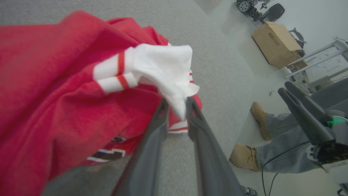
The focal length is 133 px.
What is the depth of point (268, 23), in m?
1.859
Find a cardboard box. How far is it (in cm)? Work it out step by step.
Position in the image: (277, 43)
Endpoints: (261, 25), (291, 62)
Size in the image = sqrt((291 - 261)^2 + (62 - 25)^2) = 48 px
Physical size ≈ 67.6 cm
Distance from the camera = focal length * physical size / size in the image = 133 * 67.6 / 48 = 187.3 cm
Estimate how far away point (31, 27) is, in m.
0.089
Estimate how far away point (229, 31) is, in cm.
178.4
